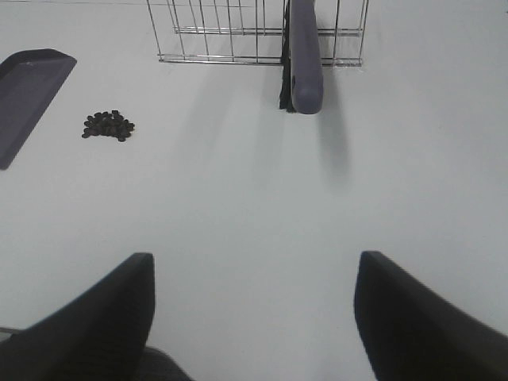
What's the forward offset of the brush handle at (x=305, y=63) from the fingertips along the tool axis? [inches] About 10.0 inches.
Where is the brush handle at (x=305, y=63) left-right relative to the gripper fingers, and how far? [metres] Maybe 0.049 metres to the right.
